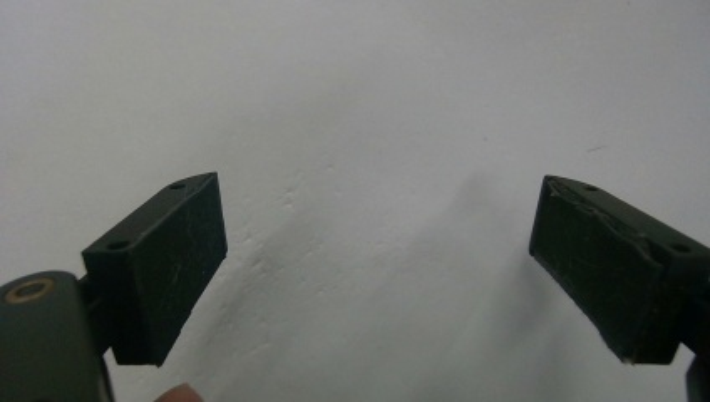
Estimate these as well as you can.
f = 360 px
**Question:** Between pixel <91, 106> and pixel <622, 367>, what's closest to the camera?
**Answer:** pixel <622, 367>

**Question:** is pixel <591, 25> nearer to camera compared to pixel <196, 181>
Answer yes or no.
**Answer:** No

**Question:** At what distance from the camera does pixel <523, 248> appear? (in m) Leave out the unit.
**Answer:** 0.115

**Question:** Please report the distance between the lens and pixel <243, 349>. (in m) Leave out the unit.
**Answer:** 0.108

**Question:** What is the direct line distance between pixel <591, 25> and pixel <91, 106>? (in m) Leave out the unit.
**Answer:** 0.205

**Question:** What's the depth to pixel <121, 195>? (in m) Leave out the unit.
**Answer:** 0.128

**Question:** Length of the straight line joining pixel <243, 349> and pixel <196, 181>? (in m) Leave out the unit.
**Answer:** 0.053

